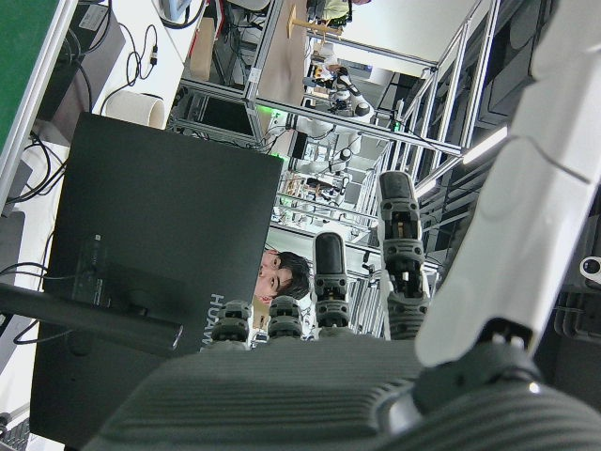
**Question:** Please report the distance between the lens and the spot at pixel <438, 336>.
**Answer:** 8.1 centimetres

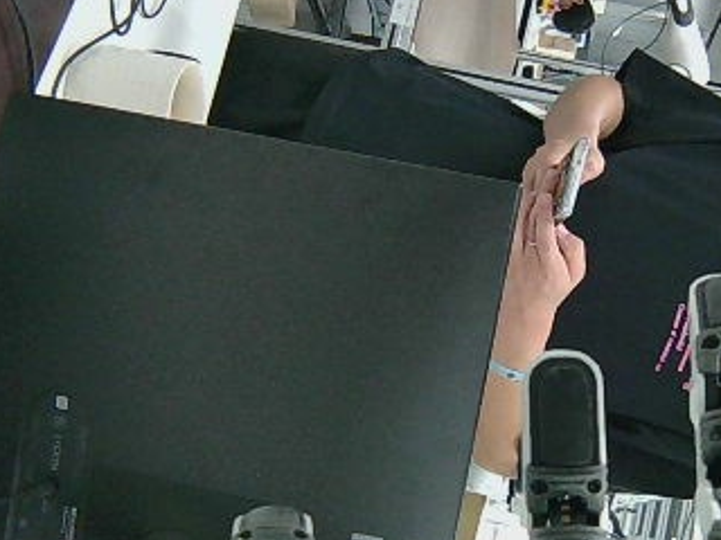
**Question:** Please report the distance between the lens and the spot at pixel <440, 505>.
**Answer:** 59.7 centimetres

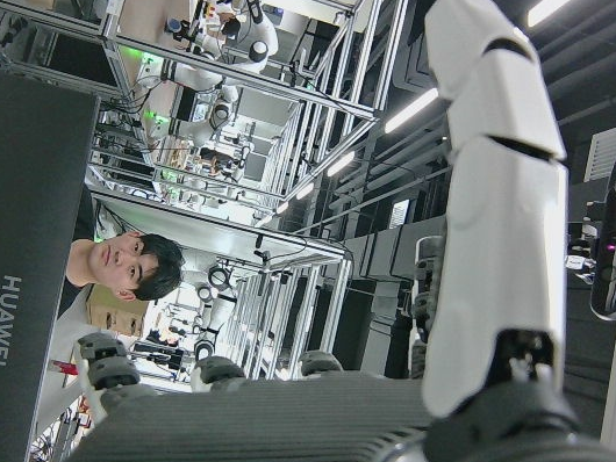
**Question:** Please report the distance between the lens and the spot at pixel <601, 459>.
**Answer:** 6.7 centimetres

